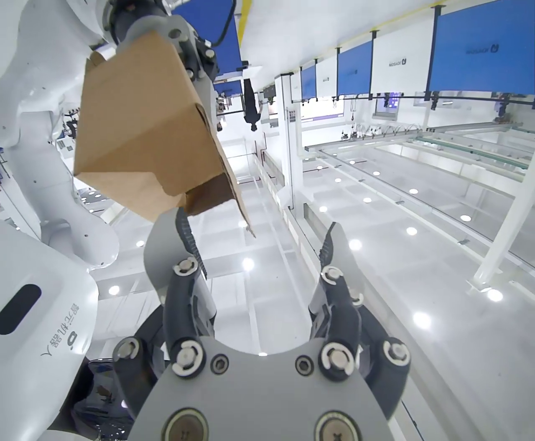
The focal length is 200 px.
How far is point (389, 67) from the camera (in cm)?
304.3
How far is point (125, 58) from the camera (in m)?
0.128
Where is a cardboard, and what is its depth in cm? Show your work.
Position in the image: (149, 149)
Endpoints: (78, 178), (210, 122)
Size in the image = √((210 - 78)² + (178 - 122)²) = 143 px
Physical size ≈ 7.8 cm
Depth = focal length · physical size / size in the image = 200 · 7.8 / 143 = 10.9 cm
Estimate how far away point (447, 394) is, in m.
2.483
